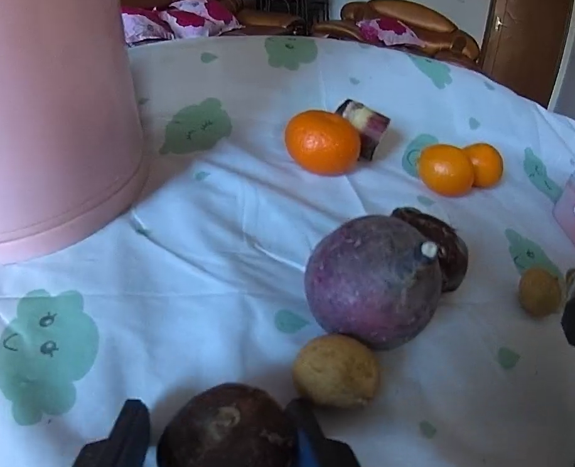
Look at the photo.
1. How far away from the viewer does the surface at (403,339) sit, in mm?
127
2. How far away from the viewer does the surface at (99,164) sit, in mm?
171
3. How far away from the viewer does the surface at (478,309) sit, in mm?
171
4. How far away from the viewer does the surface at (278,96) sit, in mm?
283
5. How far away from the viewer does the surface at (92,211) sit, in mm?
174
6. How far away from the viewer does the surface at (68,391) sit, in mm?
108
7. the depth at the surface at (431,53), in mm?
3033
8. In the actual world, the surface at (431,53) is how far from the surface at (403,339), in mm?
3608
